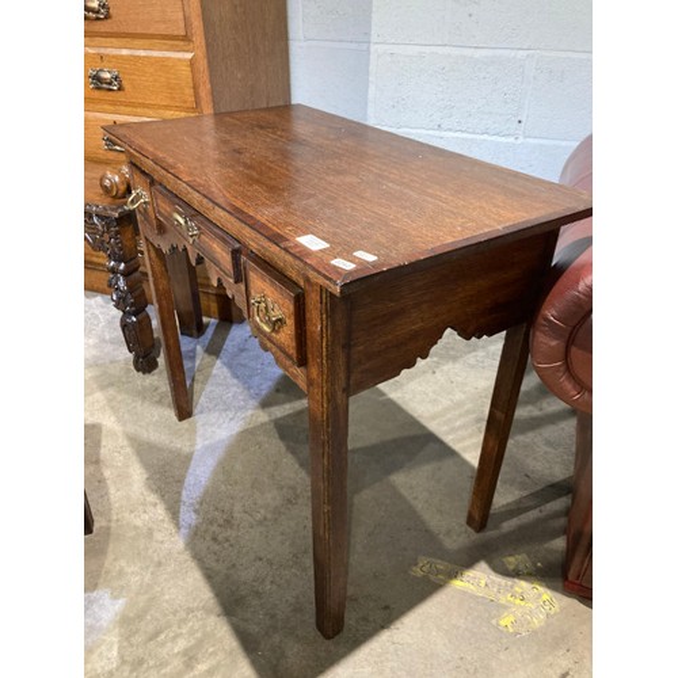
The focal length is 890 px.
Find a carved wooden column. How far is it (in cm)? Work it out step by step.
Pixel: (124, 277)
Edges: (103, 205), (149, 372)
Size in the image = sqrt((149 - 103)^2 + (372 - 205)^2) = 173 px
Physical size: about 47.6 cm
Depth = focal length * physical size / size in the image = 890 * 47.6 / 173 = 244.9 cm
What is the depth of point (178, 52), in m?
2.339
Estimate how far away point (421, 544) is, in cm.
200.4
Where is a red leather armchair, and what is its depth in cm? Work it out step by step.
Pixel: (571, 364)
Edges: (575, 148), (579, 591)
Size in the image = sqrt((579 - 575)^2 + (591 - 148)^2) = 443 px
Physical size: about 79.4 cm
Depth = focal length * physical size / size in the image = 890 * 79.4 / 443 = 159.5 cm
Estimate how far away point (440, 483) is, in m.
2.179
